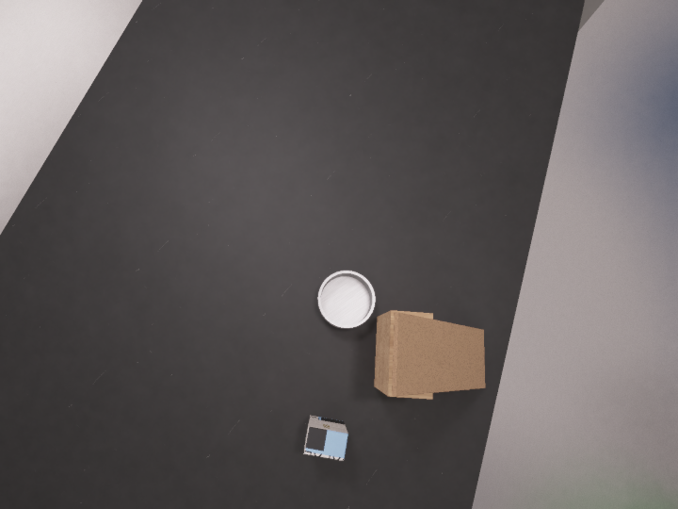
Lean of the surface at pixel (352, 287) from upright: 90 deg
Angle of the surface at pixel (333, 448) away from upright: 90 deg
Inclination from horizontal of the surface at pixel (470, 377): 45 deg
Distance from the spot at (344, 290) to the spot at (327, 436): 16.7 centimetres
